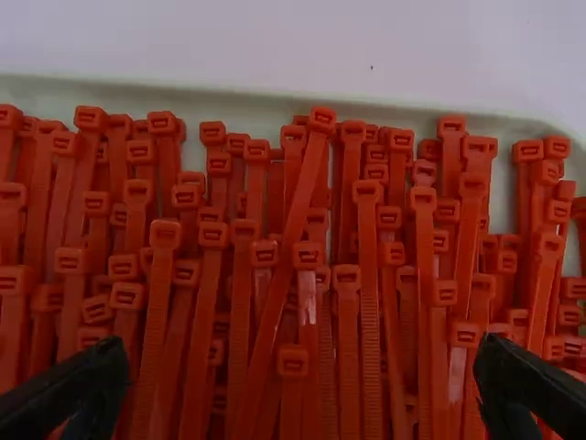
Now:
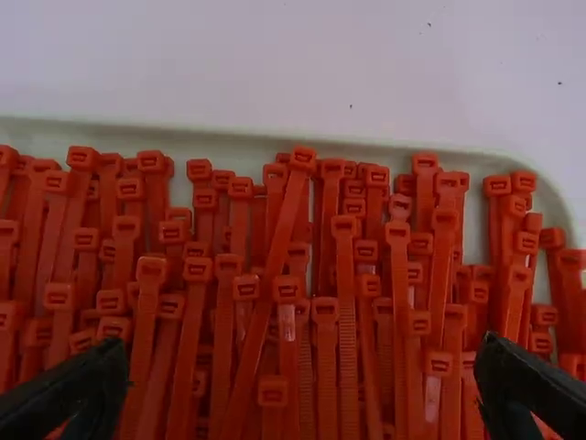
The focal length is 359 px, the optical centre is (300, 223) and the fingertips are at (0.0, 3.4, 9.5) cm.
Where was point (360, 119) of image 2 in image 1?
[381, 81]
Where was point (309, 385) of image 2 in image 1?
[330, 355]
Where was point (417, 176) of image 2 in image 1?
[442, 140]
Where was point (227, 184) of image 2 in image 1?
[242, 148]
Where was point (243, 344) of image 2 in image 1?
[261, 312]
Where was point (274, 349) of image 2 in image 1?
[293, 318]
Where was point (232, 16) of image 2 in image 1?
out of view
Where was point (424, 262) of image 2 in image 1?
[450, 230]
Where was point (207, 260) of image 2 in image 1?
[223, 226]
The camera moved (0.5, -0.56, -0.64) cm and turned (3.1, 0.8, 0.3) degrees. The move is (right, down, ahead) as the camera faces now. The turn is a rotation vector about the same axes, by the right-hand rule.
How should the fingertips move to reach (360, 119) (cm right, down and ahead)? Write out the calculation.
In image 1: (381, 81)
Lens distortion: small, but the parallax is too slight for a reliable depth
Estimated depth: about 16.1 cm
Right of the camera = (x - centre x) * depth / focal length = (360 - 300) * 16.1 / 359 = 2.7 cm
Down from the camera = (y - centre y) * depth / focal length = (119 - 223) * 16.1 / 359 = -4.7 cm
Offset = (right, down, depth) - fingertips = (2.7, -4.7, 16.1) - (0.0, 3.4, 9.5) = (2.7, -8.1, 6.6) cm
Between the fingers? no
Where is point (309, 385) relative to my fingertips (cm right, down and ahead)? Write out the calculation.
In image 1: (330, 355)
Lens distortion: small
Without the rotation = (330, 355) rotated by (-3.1, -0.8, -0.3) degrees = (326, 377)
Shift in x = 326 - 309 = 17 px
Pixels from centre = 326 - 300 = 26 px
Depth = (focal length * move right - pixels from centre * move ahead) / shift = (359 * 0.5 - 26 * (-0.64)) / 17 = (179.5 - (-16.64)) / 17 = 196.14 / 17 = 11.5 cm
Right of the camera = (x - centre x) * depth / focal length = (309 - 300) * 11.5 / 359 = 0.3 cm
Down from the camera = (y - centre y) * depth / focal length = (385 - 223) * 11.5 / 359 = 5.2 cm
Offset = (right, down, depth) - fingertips = (0.3, 5.2, 11.5) - (0.0, 3.4, 9.5) = (0.3, 1.8, 2.0) cm
Between the fingers? no
